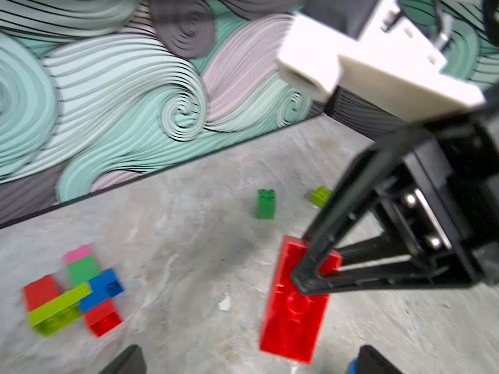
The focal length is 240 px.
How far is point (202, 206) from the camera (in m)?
0.462
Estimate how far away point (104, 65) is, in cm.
41.1
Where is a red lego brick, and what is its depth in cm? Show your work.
Position in the image: (293, 311)
Opposite edges: (269, 293), (327, 308)
Span in pixels = √((327 - 269)² + (308 - 293)²) = 60 px
Real span ≈ 3.6 cm
Depth = focal length × real span / span in pixels = 240 × 3.6 / 60 = 14.4 cm
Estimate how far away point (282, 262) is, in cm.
14.6
